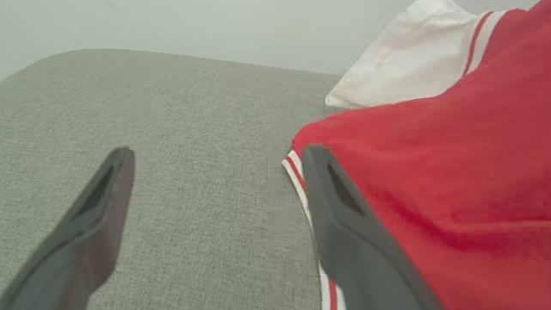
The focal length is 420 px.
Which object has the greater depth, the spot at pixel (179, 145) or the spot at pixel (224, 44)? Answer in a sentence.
Depth comparison of the spot at pixel (179, 145) and the spot at pixel (224, 44): the farther is the spot at pixel (224, 44).
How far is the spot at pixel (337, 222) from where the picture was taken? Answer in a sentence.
The camera is separated from the spot at pixel (337, 222) by 0.089 metres.
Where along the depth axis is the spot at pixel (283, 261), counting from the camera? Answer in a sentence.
The spot at pixel (283, 261) sits 0.249 metres from the camera.
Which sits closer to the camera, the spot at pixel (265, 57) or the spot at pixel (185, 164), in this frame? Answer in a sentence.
In the depth comparison of the spot at pixel (265, 57) and the spot at pixel (185, 164), the closer one is the spot at pixel (185, 164).
